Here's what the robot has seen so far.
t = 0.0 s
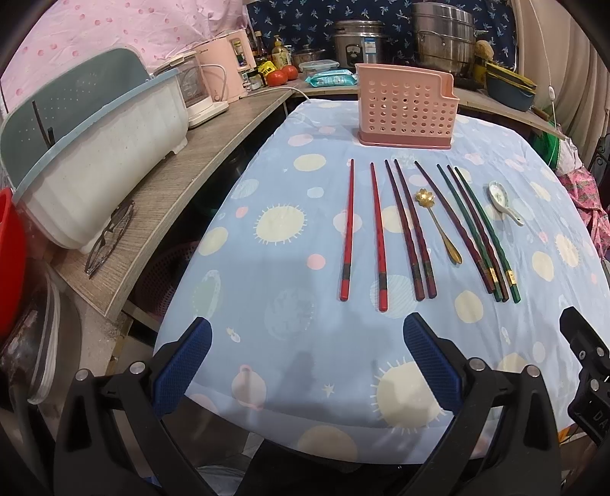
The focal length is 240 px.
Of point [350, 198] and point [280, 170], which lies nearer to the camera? Point [350, 198] is nearer.
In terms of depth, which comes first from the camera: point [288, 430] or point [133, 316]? That would be point [288, 430].
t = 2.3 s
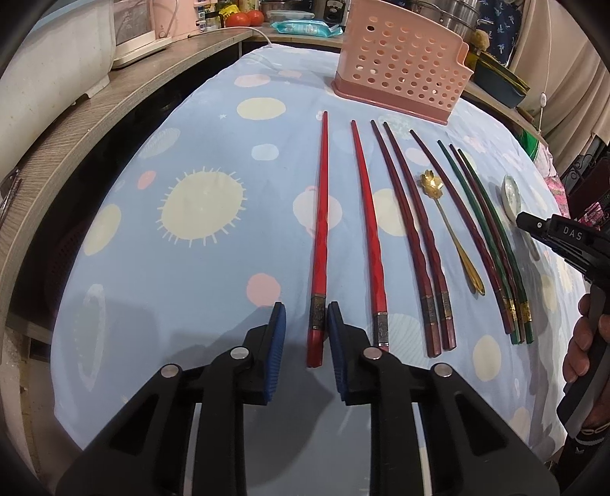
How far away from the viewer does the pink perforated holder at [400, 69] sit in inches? Depth: 8.3 inches.
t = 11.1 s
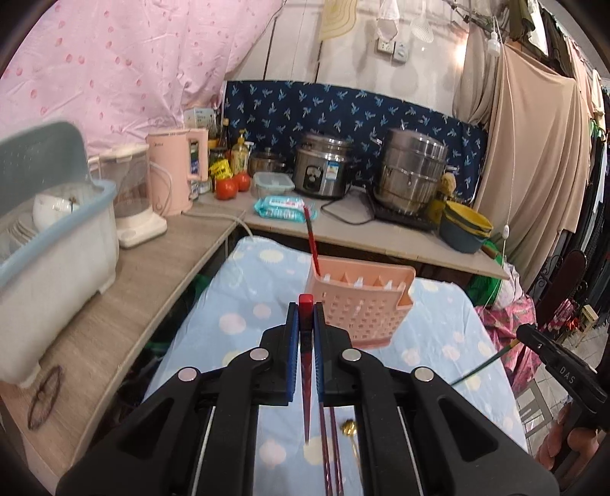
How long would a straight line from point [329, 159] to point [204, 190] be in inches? That's roughly 20.0 inches.
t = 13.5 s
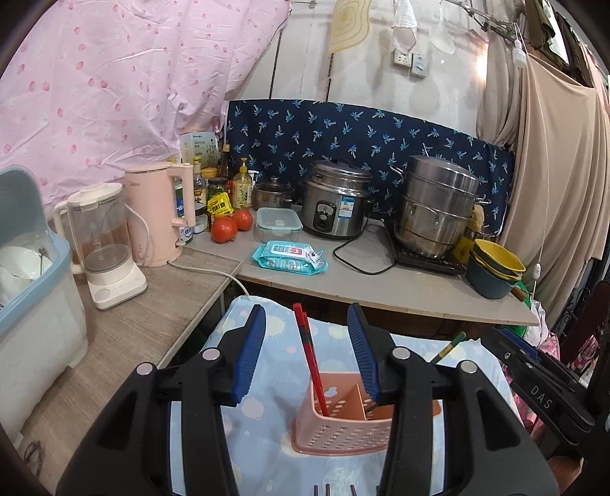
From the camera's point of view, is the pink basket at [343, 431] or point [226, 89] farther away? Point [226, 89], I'd say.
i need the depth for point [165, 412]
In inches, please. It's roughly 2.2 inches from the lens.
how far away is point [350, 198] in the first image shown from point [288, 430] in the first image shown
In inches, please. Estimated: 10.7 inches.
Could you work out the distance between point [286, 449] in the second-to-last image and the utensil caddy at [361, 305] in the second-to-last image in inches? 9.4 inches or so.
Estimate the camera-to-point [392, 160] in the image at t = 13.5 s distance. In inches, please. The camera is 37.4 inches from point [392, 160] in the image at t = 13.5 s.
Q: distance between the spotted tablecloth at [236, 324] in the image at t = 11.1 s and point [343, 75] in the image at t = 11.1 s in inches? Around 50.0 inches, point to point.
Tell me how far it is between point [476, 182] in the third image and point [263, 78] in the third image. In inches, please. My estimate is 51.4 inches.
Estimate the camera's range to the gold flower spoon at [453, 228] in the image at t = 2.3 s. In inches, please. The gold flower spoon at [453, 228] in the image at t = 2.3 s sits about 6.8 inches away.
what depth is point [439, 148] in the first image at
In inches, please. 14.3 inches or so.
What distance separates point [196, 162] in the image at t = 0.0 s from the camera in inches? Roughly 14.2 inches.
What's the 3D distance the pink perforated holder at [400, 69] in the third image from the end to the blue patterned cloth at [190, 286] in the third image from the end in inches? It's about 12.6 inches.
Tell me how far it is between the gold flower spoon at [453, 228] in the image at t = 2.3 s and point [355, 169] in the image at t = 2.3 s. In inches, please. Just about 3.9 inches.
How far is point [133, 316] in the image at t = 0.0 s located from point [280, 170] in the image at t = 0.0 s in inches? They're about 13.0 inches apart.
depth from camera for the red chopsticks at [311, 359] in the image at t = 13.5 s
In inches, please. Close to 8.5 inches.
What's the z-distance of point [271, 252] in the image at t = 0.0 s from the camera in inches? Roughly 10.5 inches.
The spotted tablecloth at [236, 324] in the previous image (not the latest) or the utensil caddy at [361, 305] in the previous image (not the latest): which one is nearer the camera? Closer: the utensil caddy
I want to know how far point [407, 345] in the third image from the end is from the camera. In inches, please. The camera is 4.8 inches from point [407, 345] in the third image from the end.
